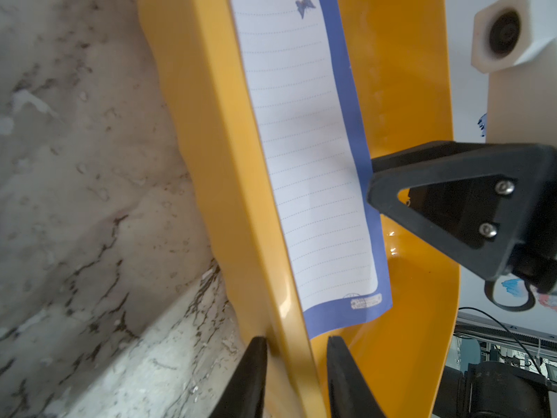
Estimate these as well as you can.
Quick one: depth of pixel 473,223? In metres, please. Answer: 0.109 metres
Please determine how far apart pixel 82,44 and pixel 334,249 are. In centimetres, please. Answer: 14.3 centimetres
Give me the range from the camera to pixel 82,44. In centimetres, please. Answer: 9.0 centimetres
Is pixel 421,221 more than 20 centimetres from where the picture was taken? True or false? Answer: False
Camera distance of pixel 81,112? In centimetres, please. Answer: 8.9 centimetres
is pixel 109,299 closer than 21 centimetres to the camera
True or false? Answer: True
